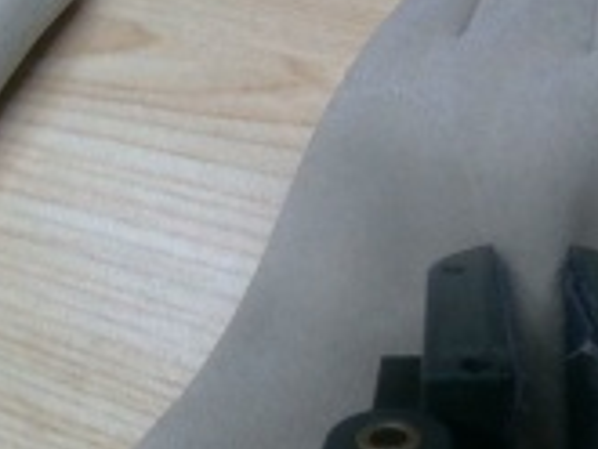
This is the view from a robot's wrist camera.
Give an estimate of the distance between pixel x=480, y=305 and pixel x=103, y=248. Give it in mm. Roughly 77 millimeters
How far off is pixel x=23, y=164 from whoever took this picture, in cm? Roughly 15.4 centimeters
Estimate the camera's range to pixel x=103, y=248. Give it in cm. Roughly 14.0 centimeters
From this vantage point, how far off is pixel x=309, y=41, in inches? Roughly 6.2 inches
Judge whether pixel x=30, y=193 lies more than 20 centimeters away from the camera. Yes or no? No
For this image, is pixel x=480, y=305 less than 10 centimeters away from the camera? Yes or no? Yes
